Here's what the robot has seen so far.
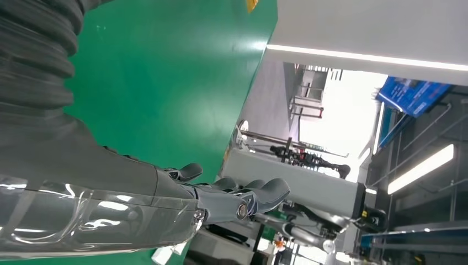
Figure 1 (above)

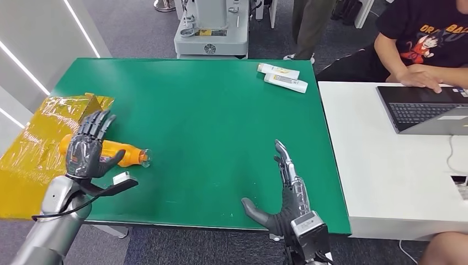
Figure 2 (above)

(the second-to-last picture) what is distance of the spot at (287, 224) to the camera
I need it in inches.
Approx. 75.7 inches.
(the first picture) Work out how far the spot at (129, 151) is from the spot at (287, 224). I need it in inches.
Approx. 68.0 inches.
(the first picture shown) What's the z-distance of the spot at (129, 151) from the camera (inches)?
Approx. 18.1 inches.
